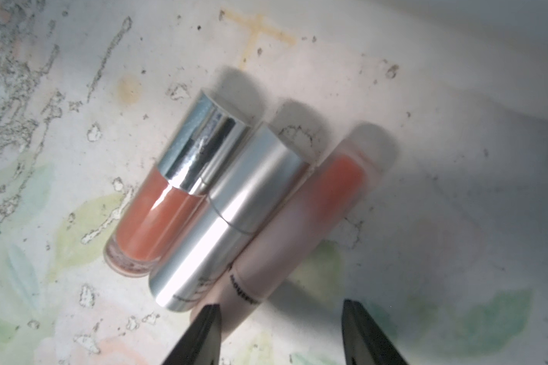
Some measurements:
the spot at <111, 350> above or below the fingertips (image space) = below
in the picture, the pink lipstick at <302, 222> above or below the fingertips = above
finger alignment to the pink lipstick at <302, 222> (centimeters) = right: 0.9, then up: 3.0
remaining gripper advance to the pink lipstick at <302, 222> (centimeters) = 1.1
